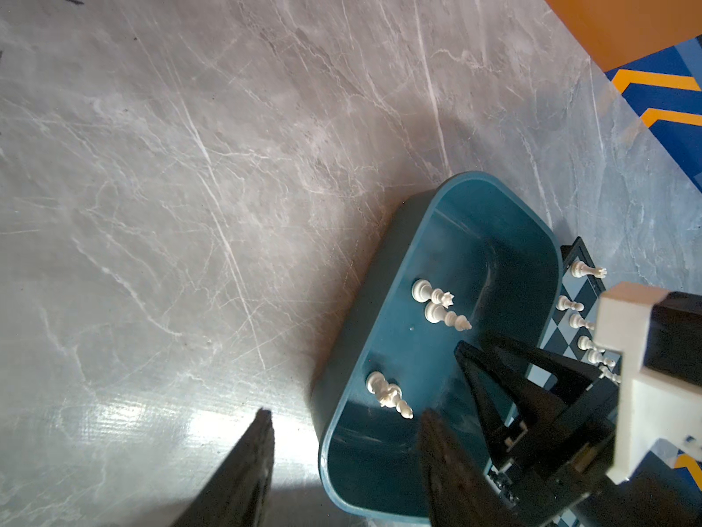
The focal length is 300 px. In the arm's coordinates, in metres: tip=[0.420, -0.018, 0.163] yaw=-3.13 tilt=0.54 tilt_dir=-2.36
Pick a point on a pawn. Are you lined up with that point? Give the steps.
Pawn: pixel (567, 306)
Spot straight below the gripper: (269, 309)
Offset right in the image ≈ 0.321 m
Offset up in the image ≈ -0.025 m
Image right, in the arm's axes = (cos(yaw), sin(yaw)) = (cos(-3.13), sin(-3.13)) = (-1.000, -0.012)
Image up, in the arm's axes = (-sin(yaw), cos(yaw)) = (0.012, -1.000)
Move = offset right × image right + offset up × image up = 0.321 × (-1.000, -0.012) + (-0.025) × (0.012, -1.000) = (-0.321, 0.021) m
New position = tip + move = (0.420, -0.018) + (-0.321, 0.021) = (0.099, 0.003) m
Distance to move = √((-0.321)² + 0.021²) = 0.322 m
Lined up (within 0.02 m)? 0.322 ≥ 0.02, so no
